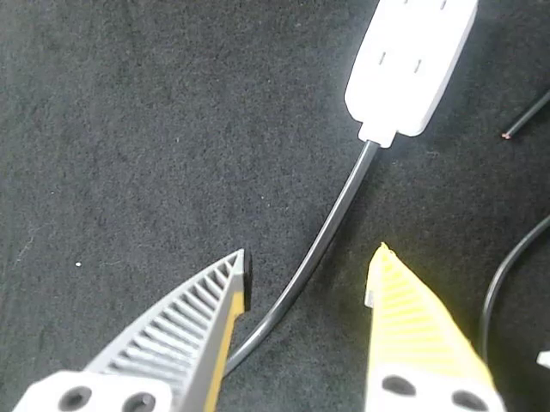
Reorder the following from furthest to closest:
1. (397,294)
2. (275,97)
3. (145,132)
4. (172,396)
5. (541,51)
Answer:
(145,132)
(275,97)
(541,51)
(397,294)
(172,396)

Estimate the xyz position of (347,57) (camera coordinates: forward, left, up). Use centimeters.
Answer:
(15.9, -3.3, 5.9)

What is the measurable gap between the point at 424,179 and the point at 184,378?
0.105 meters

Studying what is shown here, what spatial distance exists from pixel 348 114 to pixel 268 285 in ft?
0.244

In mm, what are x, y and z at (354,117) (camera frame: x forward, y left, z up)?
(141, -32, 30)

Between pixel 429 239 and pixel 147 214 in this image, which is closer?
pixel 429 239

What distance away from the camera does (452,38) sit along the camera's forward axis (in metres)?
0.123

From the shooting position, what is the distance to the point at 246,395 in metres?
0.149

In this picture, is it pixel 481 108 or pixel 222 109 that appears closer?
pixel 481 108

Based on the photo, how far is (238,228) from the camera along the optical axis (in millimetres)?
163

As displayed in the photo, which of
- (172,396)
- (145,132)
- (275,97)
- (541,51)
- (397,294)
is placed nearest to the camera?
(172,396)

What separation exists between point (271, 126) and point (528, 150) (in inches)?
3.68

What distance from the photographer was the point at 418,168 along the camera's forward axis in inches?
5.58

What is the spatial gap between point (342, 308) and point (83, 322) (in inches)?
4.72

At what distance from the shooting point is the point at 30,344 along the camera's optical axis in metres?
0.190

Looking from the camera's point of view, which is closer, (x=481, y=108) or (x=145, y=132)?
(x=481, y=108)

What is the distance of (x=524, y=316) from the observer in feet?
0.402

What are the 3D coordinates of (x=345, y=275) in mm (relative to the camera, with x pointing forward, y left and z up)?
(144, -29, -27)

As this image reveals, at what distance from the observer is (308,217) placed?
153 mm

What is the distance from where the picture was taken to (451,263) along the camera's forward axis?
132 millimetres

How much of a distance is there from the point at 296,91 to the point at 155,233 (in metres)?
0.088

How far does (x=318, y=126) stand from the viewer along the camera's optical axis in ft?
0.519

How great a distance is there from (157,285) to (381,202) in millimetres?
101
